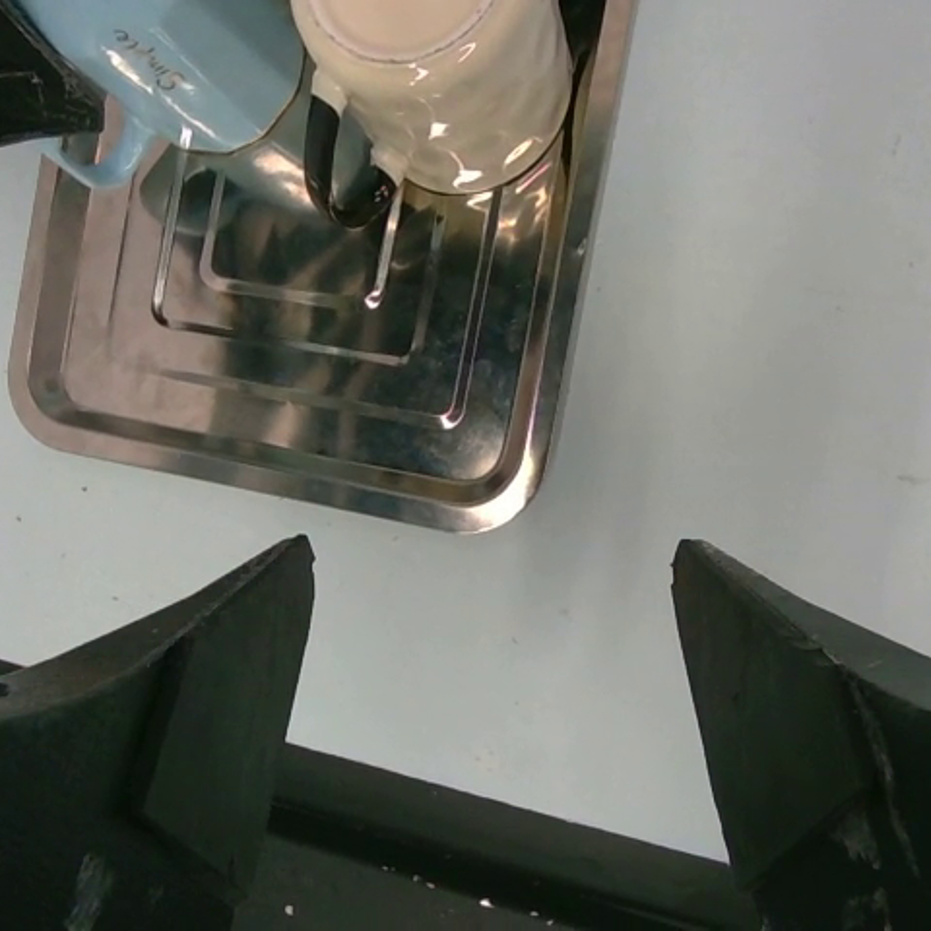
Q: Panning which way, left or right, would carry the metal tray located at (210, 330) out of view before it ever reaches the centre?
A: right
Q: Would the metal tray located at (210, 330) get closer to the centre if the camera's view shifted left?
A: yes
